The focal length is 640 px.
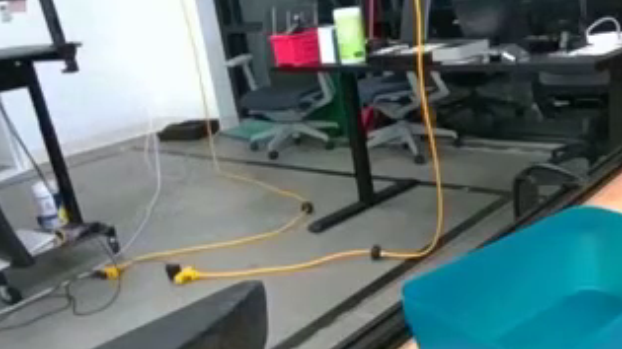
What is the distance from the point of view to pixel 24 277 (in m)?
2.981

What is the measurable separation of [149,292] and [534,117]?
2.230 meters

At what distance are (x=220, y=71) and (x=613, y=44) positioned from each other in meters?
3.541

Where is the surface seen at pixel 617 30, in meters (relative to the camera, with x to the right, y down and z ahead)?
(1.156, -0.554, 2.276)

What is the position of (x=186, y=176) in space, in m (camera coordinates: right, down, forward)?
(-0.785, 0.019, 4.447)

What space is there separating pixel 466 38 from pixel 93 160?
3.348 meters

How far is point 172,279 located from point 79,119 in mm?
2255

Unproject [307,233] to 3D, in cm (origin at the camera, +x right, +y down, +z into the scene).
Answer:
(-0.7, 28.4, 310.5)

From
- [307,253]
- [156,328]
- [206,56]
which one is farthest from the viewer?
[206,56]

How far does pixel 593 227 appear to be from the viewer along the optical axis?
17.64 inches

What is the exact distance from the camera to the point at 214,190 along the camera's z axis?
4.044 m

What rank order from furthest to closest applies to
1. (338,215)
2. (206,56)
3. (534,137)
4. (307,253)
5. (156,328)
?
(206,56) → (534,137) → (338,215) → (307,253) → (156,328)

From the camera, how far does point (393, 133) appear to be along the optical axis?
3.915 m

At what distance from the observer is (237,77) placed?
497.2cm

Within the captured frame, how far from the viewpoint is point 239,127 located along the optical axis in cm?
500.9

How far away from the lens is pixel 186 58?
16.612ft

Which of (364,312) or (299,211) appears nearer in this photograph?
(364,312)

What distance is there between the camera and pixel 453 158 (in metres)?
3.756

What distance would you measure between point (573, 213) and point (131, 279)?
2.686 m

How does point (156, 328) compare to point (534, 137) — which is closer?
point (156, 328)

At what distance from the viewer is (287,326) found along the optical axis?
2.266 meters

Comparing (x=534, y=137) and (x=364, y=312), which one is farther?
(x=534, y=137)

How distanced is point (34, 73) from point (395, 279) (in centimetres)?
177.9
